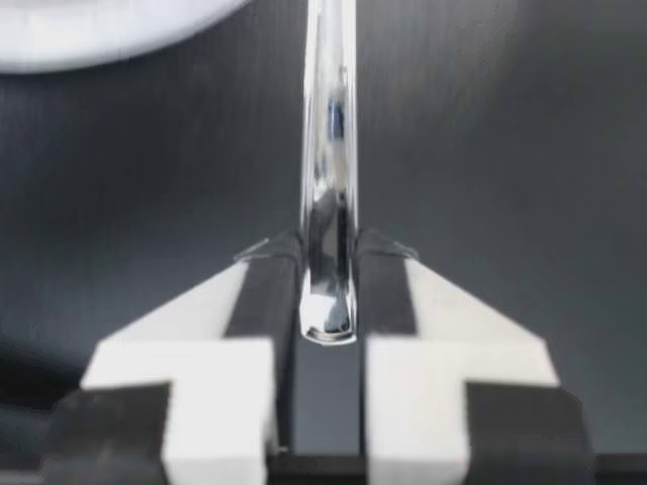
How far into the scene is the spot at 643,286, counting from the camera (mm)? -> 344 millimeters
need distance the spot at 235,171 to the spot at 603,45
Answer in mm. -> 189 millimeters
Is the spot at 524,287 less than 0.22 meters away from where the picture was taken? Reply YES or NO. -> NO
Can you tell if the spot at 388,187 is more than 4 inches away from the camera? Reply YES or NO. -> YES
